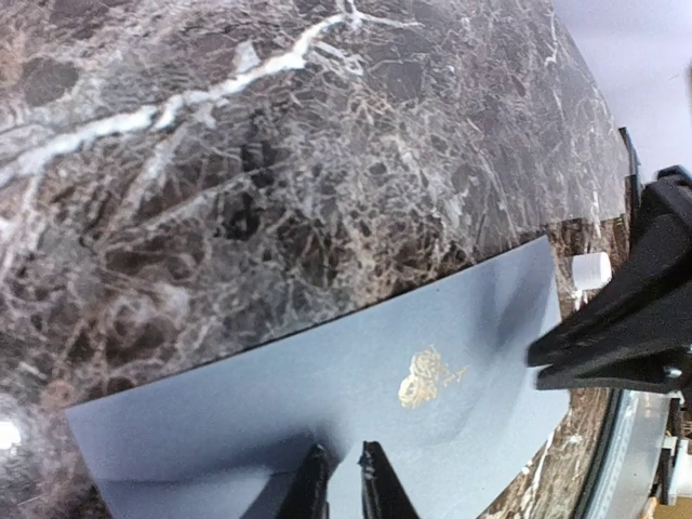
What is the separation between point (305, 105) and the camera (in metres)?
0.111

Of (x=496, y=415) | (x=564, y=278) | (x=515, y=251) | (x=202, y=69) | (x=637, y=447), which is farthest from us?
(x=637, y=447)

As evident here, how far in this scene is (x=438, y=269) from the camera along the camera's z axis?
0.134m

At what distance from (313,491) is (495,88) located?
0.696ft

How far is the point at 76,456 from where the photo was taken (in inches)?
2.48

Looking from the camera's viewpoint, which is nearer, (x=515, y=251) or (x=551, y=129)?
(x=515, y=251)

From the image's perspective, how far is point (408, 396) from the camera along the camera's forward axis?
116mm

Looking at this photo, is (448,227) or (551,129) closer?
(448,227)

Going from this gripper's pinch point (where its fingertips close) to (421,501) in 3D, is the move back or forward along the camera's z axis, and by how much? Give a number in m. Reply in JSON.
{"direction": "forward", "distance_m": 0.022}

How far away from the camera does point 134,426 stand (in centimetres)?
7.2

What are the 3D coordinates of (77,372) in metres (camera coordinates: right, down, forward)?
(-0.059, 0.025, 0.067)

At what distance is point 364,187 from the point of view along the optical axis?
0.391 ft

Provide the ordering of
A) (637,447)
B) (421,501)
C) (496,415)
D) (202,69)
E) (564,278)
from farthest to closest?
(637,447), (564,278), (496,415), (421,501), (202,69)

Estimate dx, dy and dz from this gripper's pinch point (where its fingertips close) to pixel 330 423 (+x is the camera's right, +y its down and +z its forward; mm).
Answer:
(-4, -8, 7)

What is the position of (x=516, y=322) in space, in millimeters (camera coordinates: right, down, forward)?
(83, 29, 158)

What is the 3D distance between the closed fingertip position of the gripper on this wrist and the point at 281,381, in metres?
0.028

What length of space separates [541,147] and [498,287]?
11.8 centimetres

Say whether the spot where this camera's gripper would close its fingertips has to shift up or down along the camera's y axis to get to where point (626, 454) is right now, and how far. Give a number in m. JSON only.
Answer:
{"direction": "down", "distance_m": 0.158}

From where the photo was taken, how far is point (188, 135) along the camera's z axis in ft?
0.292

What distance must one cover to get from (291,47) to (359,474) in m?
0.127

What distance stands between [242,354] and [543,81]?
0.289 meters

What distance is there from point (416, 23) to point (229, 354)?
16.7 cm

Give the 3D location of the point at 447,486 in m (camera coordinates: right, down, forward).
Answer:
(0.043, 0.088, 0.122)

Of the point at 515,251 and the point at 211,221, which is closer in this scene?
the point at 211,221

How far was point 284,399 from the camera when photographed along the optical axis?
0.093 meters

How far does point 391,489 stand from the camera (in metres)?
0.068
